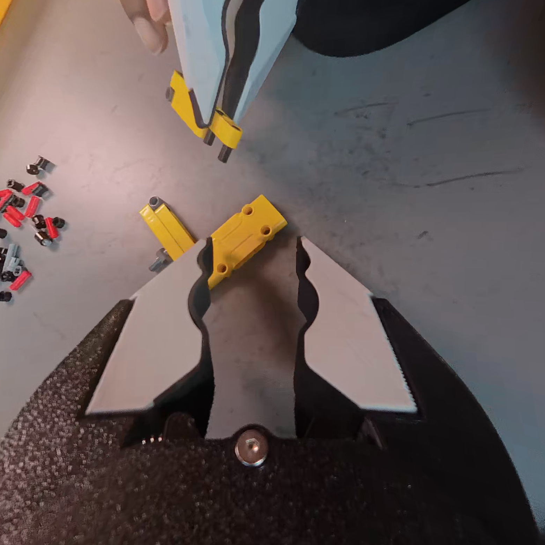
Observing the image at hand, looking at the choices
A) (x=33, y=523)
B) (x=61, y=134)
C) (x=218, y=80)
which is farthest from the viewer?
(x=61, y=134)

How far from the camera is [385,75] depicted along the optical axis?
16.5 cm

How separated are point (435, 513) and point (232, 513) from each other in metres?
0.032

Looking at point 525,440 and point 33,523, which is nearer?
point 33,523

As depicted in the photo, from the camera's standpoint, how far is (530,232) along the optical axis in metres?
0.138

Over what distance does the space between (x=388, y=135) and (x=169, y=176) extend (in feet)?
0.444

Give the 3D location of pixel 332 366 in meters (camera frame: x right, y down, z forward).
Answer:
(0.015, 0.024, 0.073)

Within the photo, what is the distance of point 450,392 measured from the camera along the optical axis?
0.225ft

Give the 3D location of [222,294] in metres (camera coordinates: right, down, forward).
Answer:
(-0.030, 0.012, 0.161)

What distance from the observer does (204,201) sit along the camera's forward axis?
0.571 ft

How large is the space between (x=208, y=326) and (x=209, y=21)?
5.49 inches

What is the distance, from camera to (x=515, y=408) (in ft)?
0.418

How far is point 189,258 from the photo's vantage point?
11.3cm

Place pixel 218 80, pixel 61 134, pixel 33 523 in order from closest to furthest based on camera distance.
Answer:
pixel 33 523 < pixel 218 80 < pixel 61 134

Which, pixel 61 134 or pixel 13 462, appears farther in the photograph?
pixel 61 134

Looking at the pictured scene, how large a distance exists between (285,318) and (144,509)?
0.113 meters

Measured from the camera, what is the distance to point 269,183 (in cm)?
16.8

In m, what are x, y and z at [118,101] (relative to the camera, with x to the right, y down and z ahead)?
(-0.116, -0.127, 0.202)

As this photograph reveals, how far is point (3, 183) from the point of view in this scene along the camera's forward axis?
0.686 ft

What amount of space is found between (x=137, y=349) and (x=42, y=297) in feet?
0.538

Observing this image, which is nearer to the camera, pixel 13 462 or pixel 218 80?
pixel 13 462

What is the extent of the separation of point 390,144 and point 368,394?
141 mm

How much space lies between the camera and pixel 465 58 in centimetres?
15.8
